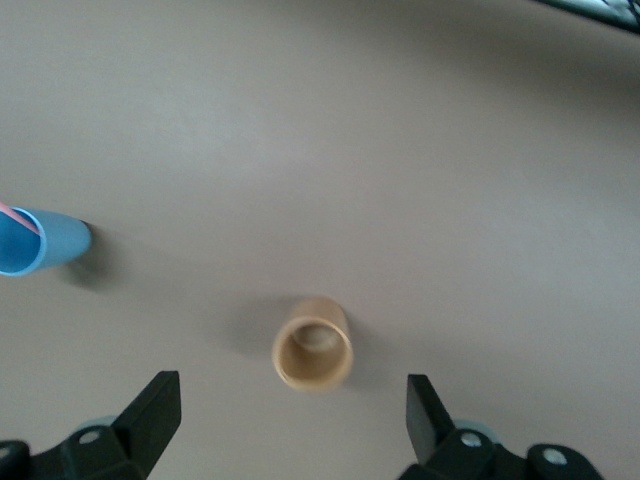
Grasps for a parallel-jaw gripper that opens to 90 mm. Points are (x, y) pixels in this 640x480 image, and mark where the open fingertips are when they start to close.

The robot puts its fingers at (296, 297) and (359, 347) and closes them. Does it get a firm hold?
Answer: No

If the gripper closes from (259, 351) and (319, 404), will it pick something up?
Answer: No

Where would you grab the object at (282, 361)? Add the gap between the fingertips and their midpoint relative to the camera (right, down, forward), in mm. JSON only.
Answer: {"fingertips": [[291, 313], [352, 365]], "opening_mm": 90, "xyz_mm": [0, 110, 434]}

